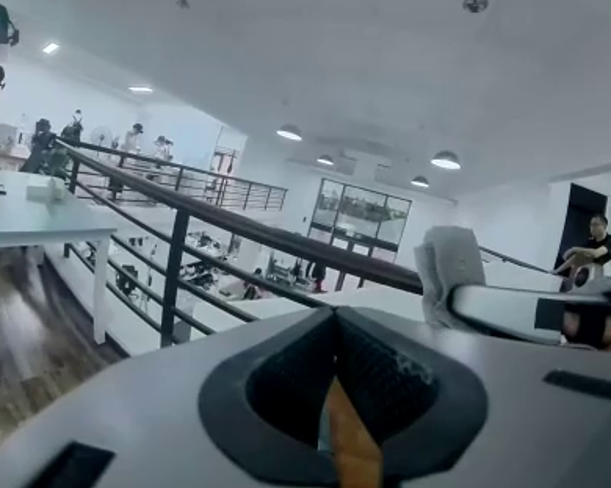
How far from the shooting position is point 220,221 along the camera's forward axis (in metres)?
0.949

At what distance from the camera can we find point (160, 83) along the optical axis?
2.862 meters

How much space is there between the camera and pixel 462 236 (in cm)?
15.3

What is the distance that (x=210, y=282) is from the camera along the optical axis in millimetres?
5789

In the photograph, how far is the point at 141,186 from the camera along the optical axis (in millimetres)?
1089

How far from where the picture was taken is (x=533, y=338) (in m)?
0.107

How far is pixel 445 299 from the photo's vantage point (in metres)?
0.152

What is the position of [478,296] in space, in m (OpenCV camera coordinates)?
(0.114, 0.040, 0.138)

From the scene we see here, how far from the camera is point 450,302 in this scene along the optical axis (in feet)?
0.500

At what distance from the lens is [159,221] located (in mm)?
3942
